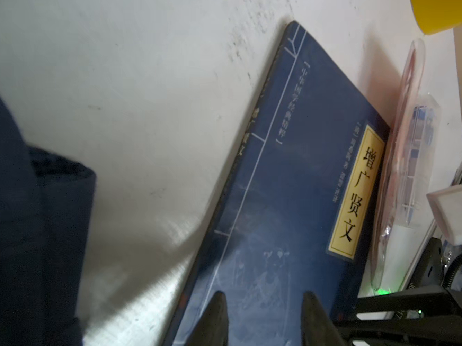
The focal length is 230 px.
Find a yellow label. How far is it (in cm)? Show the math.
Location: (356, 196)
Edge pixels: (340, 255), (376, 132)
Apparent size = √((376 - 340)² + (255 - 132)²) = 128 px
Physical size ≈ 9.3 cm
Distance = focal length × physical size / apparent size = 230 × 9.3 / 128 = 16.7 cm
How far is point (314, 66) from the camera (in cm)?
13.9
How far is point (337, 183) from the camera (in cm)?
16.0
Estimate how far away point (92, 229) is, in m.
0.088
